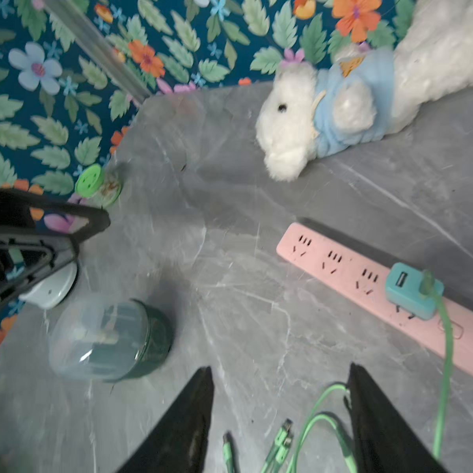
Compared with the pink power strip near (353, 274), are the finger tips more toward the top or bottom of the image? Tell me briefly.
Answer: The finger tips are nearer the bottom of the image than the pink power strip near (353, 274).
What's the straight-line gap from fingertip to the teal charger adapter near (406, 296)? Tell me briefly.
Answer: Roughly 15.6 cm.
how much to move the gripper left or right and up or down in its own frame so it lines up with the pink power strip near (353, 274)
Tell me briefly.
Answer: It's 8.4 cm to the right and 7.6 cm down.
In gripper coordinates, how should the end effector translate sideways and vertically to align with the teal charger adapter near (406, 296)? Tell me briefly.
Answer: Shift 10.4 cm to the right and 5.0 cm down.
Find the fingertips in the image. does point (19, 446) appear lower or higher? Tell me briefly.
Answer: In the image, point (19, 446) appears lower than the fingertips.
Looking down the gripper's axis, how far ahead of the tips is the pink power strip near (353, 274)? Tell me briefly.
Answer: Roughly 16.9 cm ahead of the tips.
